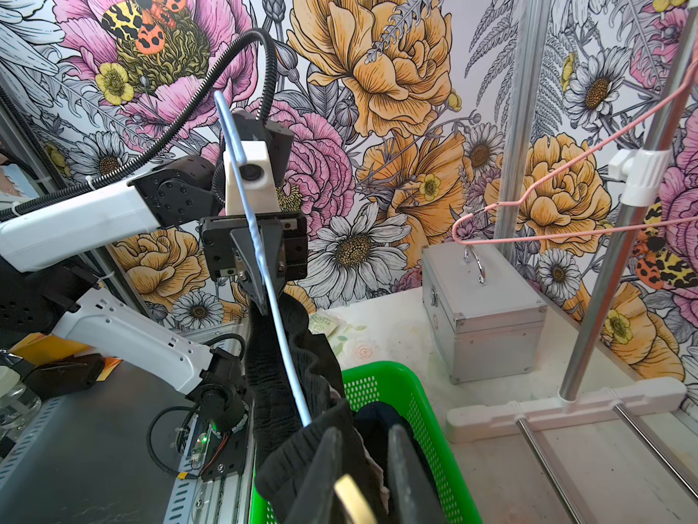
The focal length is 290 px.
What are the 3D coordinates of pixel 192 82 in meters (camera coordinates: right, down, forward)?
(-0.296, -0.316, 0.589)

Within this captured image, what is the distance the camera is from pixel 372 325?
0.73 m

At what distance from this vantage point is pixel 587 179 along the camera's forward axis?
1.882 ft

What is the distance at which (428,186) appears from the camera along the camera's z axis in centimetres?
75.4

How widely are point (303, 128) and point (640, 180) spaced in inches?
22.39

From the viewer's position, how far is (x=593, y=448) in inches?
16.81

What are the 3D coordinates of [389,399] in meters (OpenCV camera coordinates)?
(0.074, 0.232, 0.518)

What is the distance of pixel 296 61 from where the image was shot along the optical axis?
1.953 ft

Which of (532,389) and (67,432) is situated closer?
(532,389)

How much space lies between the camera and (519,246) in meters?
0.82

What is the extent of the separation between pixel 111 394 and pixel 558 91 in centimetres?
116.1

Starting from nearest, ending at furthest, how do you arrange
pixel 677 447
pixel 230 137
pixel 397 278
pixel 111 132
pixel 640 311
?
pixel 230 137 → pixel 677 447 → pixel 640 311 → pixel 111 132 → pixel 397 278

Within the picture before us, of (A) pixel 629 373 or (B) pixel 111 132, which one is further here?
(B) pixel 111 132

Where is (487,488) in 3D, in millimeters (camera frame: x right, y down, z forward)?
(208, 315, 412)

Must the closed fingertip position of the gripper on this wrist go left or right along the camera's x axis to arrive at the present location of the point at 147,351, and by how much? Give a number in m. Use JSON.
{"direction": "left", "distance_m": 0.301}

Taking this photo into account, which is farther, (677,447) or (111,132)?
(111,132)

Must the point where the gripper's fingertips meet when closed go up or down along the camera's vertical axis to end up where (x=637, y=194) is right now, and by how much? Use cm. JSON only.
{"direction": "up", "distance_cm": 11.8}

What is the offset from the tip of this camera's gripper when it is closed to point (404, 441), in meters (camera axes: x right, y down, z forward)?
(0.010, -0.005, -0.009)

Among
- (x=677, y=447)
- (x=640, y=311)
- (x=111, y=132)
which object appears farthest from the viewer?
(x=111, y=132)

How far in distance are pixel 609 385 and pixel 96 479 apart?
0.94 m

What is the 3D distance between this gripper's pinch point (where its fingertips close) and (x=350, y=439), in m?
0.06

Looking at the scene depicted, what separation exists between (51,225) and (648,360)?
0.93 m

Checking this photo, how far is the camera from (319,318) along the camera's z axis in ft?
2.44

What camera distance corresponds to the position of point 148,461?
21.41 inches

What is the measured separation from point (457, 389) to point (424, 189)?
454 millimetres

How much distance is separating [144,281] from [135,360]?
0.38 m

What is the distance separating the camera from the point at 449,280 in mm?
566
